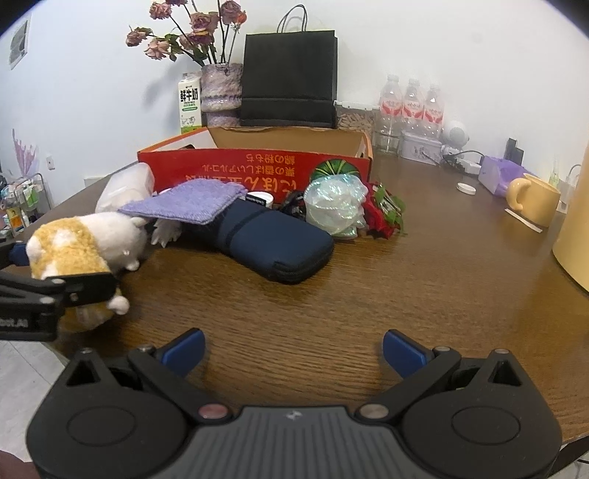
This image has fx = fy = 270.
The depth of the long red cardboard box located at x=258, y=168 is 32.0 cm.
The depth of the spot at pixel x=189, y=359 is 11.4 cm.
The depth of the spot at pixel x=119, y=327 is 17.4 cm.
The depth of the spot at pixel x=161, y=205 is 22.8 cm.
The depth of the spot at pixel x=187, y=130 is 75.6 cm.
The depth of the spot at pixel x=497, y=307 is 20.0 cm.
